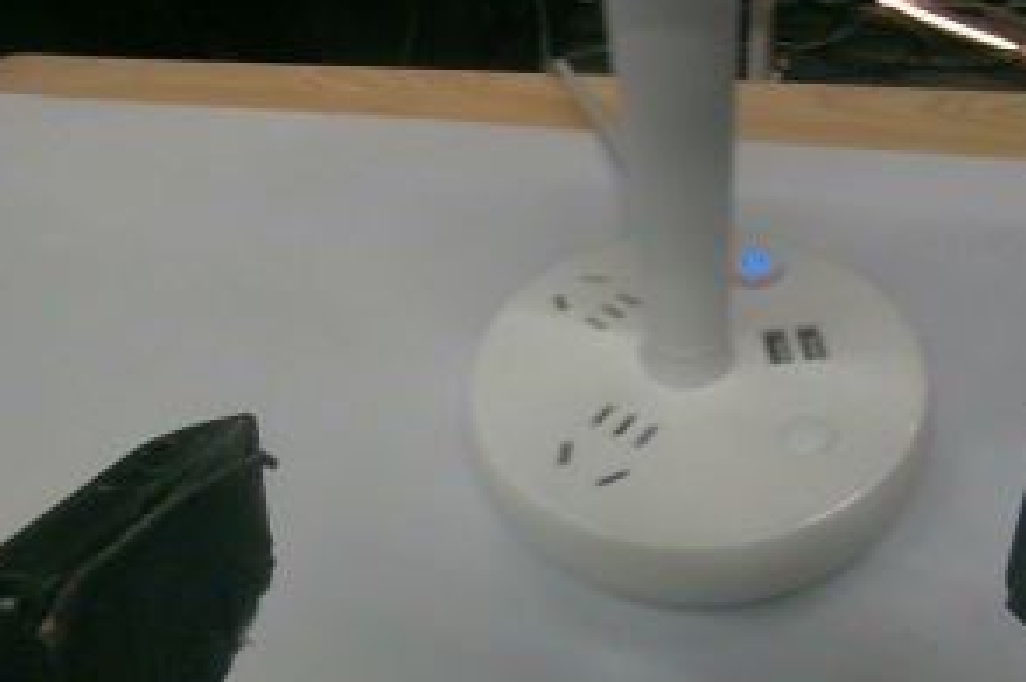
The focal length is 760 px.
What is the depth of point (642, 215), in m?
0.160
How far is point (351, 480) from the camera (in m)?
0.223
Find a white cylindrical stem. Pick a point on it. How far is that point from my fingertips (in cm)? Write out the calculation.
Where the fingertips would meet: at (619, 446), depth ≈ 11.2 cm
White cylindrical stem: at (670, 19), depth ≈ 12.8 cm
Forward = object depth - fingertip depth = 12.8 - 11.2 = 1.6 cm
Right of the fingertips ≈ 1.0 cm
Down from the fingertips ≈ -7.1 cm
Distance = sqrt(forward^2 + right^2 + down^2) = sqrt(1.6^2 + 1.0^2 + (-7.1)^2) = 7.3 cm
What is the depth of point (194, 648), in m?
0.070
